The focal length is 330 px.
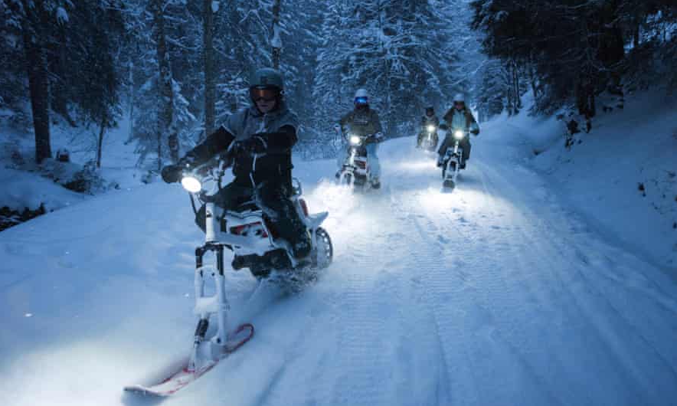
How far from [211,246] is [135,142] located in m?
34.4

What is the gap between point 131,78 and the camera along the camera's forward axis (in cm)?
2244

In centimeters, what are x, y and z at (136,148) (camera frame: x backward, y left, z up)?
(-2374, 1464, 393)

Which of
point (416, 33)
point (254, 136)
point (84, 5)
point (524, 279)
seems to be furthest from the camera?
point (416, 33)

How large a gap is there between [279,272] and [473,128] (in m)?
6.98

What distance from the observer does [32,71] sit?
29.6ft

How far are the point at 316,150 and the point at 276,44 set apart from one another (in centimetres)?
2011

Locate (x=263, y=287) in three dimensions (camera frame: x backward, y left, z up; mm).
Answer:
(-3756, 858, -970)

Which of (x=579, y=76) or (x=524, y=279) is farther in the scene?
(x=579, y=76)

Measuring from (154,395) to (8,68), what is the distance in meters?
11.0

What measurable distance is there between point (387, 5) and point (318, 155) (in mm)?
14854

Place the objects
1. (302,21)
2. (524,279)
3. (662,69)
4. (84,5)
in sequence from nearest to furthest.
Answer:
1. (524,279)
2. (662,69)
3. (84,5)
4. (302,21)

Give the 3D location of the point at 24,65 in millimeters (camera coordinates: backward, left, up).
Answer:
(-8682, 8315, 3649)

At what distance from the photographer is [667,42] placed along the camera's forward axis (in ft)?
18.4

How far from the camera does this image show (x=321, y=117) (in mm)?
27922

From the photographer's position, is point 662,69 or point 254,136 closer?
point 254,136

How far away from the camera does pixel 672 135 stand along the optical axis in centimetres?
616

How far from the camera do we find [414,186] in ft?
29.0

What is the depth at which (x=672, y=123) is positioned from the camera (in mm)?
6550

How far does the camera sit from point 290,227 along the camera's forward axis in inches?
132

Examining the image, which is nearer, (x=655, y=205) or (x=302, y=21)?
(x=655, y=205)

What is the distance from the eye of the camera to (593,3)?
6.45m

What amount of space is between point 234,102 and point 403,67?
10.3 m
